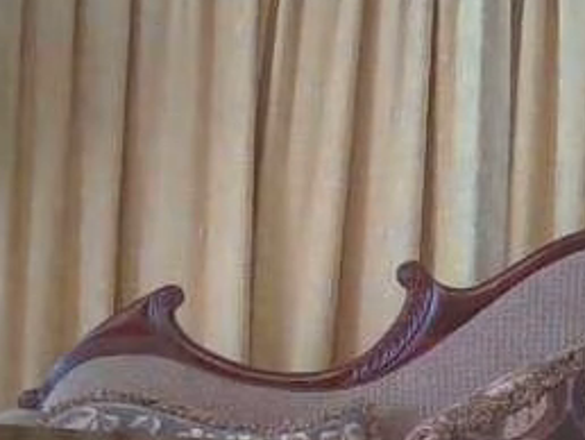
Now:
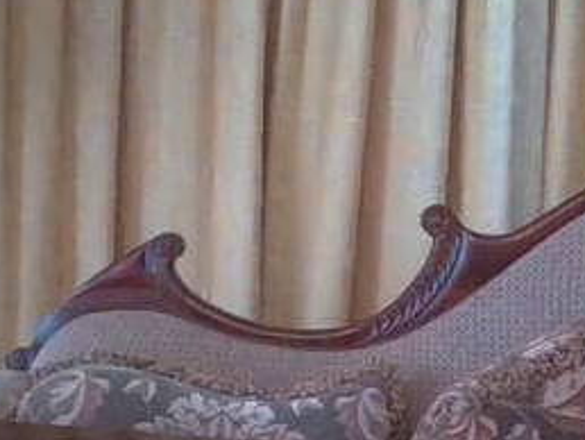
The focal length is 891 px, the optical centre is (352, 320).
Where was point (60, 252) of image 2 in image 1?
[63, 303]
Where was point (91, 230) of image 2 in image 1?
[93, 282]
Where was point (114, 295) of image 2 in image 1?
[119, 342]
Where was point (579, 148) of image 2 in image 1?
[539, 211]
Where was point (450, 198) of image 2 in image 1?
[422, 255]
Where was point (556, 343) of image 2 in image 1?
[515, 383]
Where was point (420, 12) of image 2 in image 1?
[396, 88]
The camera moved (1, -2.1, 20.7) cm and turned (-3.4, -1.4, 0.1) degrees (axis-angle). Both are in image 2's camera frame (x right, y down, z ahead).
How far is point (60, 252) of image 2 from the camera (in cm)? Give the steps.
Same point in image 1: (63, 303)
Lens distortion: small
With the camera's turn undone = (63, 303) rotated by (3.4, 1.4, -0.1) degrees = (86, 251)
Disparity in x = 86 - 60 = 26 px
Pixels from centre = 86 - 352 = -266 px
Depth = (focal length * move right - pixels from centre * move ahead) / disparity = (891 * 1 - (-266) * 20.7) / 26 = (891 - (-5506.2)) / 26 = 6397.2 / 26 = 246.0 cm
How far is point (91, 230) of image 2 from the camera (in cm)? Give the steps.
Same point in image 1: (93, 282)
Lens distortion: small
With the camera's turn undone = (93, 282) rotated by (3.4, 1.4, -0.1) degrees = (115, 230)
Disparity in x = 115 - 91 = 24 px
Pixels from centre = 115 - 352 = -237 px
Depth = (focal length * move right - pixels from centre * move ahead) / disparity = (891 * 1 - (-237) * 20.7) / 24 = (891 - (-4905.9)) / 24 = 5796.9 / 24 = 241.5 cm
